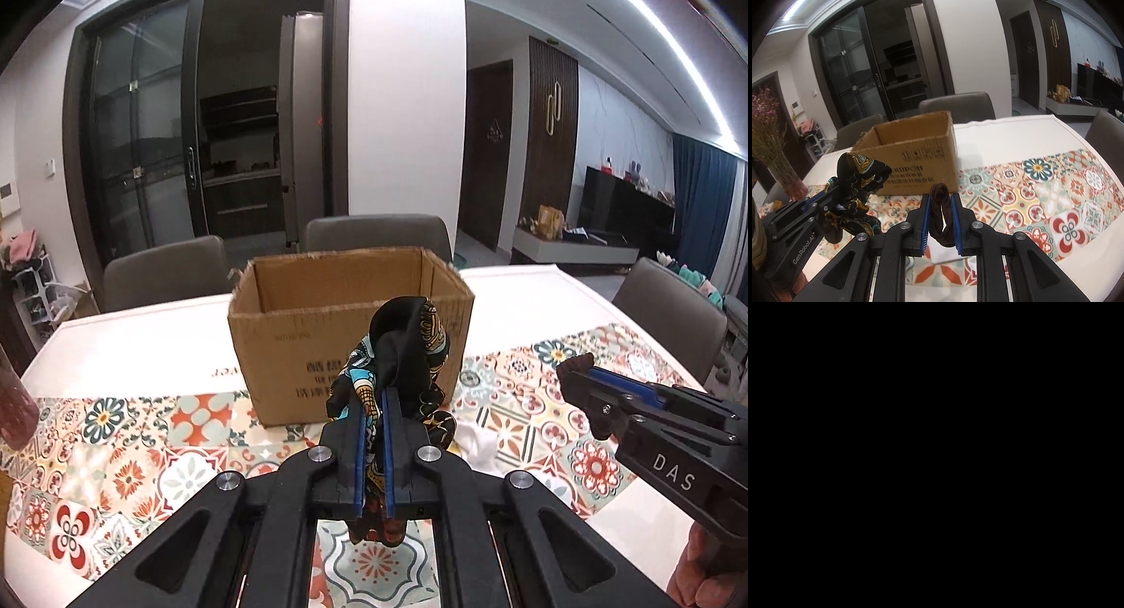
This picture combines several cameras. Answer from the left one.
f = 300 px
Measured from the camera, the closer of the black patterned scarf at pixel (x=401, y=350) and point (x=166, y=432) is the black patterned scarf at pixel (x=401, y=350).
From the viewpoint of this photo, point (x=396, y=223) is 28.5 inches away.
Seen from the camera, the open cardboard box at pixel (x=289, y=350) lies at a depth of 10.2 inches.
